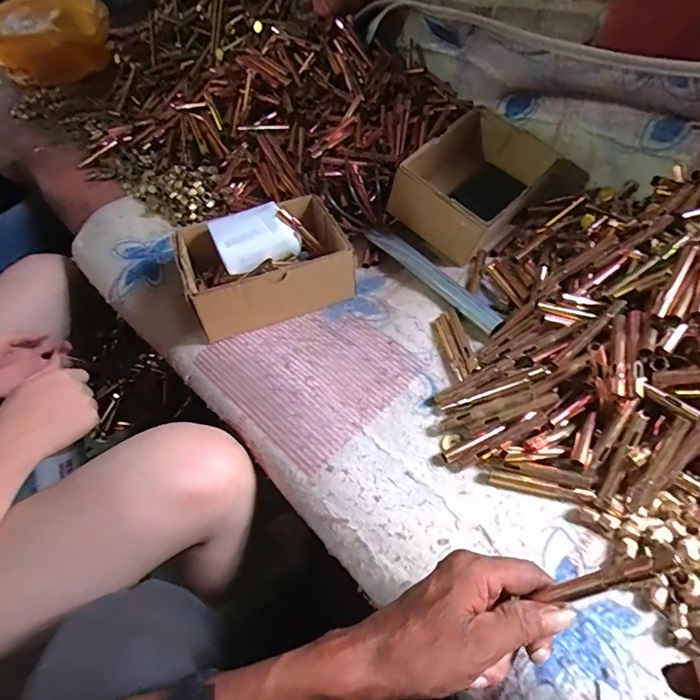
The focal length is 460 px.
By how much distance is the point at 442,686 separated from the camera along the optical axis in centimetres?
24.7

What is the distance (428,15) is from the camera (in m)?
0.68

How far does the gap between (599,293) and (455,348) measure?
0.16 meters

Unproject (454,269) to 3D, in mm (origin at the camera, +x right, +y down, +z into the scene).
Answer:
(130, -99, 567)

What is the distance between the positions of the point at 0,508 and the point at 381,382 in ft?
1.24

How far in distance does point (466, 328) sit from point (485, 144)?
0.29 m

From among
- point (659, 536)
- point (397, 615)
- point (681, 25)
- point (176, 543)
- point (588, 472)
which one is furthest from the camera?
point (681, 25)

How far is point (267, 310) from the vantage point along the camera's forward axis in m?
0.52

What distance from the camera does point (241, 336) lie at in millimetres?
521

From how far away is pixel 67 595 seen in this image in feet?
1.28

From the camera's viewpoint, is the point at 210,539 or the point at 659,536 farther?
the point at 210,539

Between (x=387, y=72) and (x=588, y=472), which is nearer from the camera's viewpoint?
(x=588, y=472)

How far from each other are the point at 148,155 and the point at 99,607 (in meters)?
0.68

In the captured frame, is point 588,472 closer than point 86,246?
Yes

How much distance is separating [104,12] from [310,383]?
1.14 metres

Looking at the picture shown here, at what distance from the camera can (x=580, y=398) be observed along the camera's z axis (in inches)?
16.28

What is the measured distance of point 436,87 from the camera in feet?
2.35

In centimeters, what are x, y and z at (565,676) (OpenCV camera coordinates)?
(14.5, 21.9, 30.8)

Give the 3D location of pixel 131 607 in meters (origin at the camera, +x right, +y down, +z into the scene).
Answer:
(-0.171, 0.201, 0.359)

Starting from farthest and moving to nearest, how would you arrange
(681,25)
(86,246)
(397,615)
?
(86,246) → (681,25) → (397,615)

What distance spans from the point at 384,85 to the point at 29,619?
77.4 centimetres

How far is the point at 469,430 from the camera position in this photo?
42.0 cm

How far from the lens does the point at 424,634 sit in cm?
25.7
